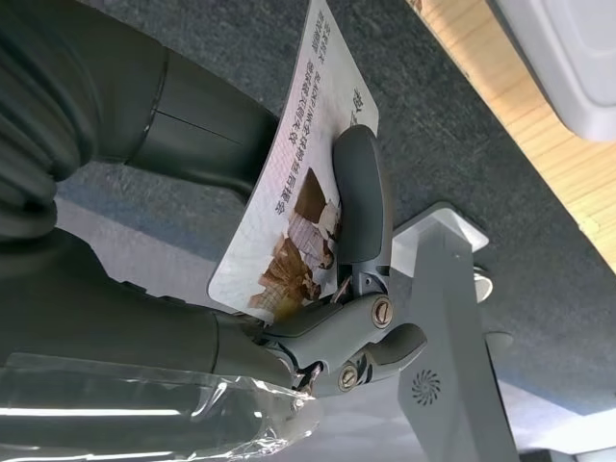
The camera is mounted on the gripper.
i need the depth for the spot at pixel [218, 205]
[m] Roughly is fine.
About 1.26 m.

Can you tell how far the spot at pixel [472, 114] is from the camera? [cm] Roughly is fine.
About 100 cm.

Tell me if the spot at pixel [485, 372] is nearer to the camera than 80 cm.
No.

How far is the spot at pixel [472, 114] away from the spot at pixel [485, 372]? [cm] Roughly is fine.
About 67 cm.

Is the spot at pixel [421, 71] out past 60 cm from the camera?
Yes.

